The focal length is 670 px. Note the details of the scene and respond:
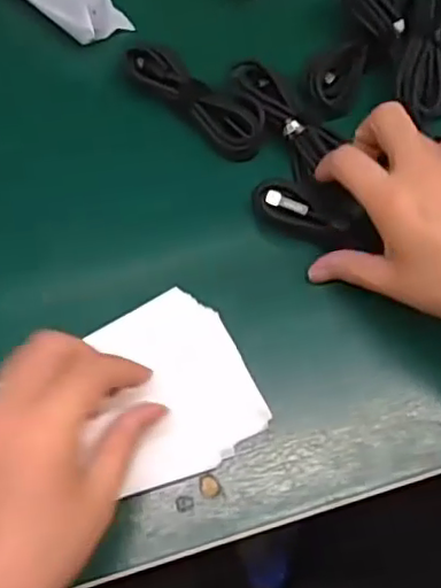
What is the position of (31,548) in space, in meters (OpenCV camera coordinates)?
(-0.075, 0.101, 0.269)

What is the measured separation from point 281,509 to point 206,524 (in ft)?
0.136

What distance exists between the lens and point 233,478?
0.374m

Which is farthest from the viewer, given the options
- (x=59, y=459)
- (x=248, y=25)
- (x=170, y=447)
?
(x=248, y=25)

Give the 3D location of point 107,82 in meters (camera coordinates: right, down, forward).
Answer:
(-0.079, -0.148, 0.463)

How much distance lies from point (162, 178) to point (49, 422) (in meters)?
0.219

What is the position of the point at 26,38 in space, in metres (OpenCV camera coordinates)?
(-0.136, -0.179, 0.461)

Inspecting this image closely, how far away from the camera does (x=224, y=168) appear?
449mm

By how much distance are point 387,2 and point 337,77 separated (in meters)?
0.056

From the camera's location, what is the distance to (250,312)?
17.59 inches

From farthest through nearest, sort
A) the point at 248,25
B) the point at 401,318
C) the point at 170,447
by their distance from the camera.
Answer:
the point at 248,25 → the point at 401,318 → the point at 170,447

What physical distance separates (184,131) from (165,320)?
14.5cm

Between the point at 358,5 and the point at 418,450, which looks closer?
the point at 418,450

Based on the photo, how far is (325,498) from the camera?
371 millimetres

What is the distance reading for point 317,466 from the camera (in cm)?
37.6

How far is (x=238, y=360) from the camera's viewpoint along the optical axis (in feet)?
1.269

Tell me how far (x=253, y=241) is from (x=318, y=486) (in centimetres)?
16.0

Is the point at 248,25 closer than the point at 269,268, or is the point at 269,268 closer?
the point at 269,268

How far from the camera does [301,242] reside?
429 millimetres

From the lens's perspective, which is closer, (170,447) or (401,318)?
(170,447)

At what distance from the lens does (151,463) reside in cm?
36.1

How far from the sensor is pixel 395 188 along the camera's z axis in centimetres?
34.5

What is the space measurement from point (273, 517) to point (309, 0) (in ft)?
1.278
